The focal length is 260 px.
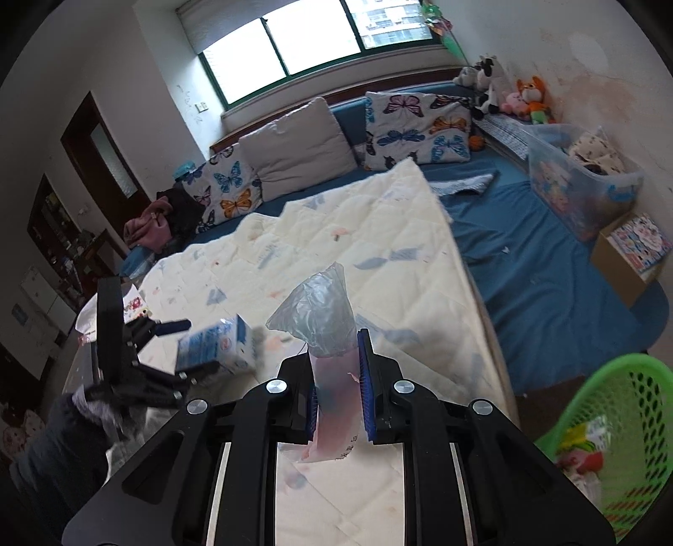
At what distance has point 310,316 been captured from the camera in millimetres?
111

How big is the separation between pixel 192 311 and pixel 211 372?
20.9 centimetres

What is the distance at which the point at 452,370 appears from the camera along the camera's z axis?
0.684 feet

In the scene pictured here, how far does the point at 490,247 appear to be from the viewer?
667 mm

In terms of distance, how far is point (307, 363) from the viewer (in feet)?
0.32

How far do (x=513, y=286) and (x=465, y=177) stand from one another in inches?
23.80

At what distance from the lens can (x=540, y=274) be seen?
1.763 ft

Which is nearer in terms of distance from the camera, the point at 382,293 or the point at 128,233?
the point at 382,293

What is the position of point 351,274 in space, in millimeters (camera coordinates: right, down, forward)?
(17, 4, 343)

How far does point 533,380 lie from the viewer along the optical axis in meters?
0.39

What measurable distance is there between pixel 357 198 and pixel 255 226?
0.723ft

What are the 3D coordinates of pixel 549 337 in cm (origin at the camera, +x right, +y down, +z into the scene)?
(47.8, 15.0, 42.7)

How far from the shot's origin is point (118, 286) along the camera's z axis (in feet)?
0.60

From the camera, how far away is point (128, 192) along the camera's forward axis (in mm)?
2018

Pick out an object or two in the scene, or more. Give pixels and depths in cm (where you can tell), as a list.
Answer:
- blue mattress [543, 252]: 57.1 cm
- dark glove [101, 398]
- carton [218, 344]: 27.4 cm

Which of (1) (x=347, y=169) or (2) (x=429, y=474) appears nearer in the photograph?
(2) (x=429, y=474)

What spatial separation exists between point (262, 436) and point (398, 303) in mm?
243

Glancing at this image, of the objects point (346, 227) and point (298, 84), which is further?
point (298, 84)
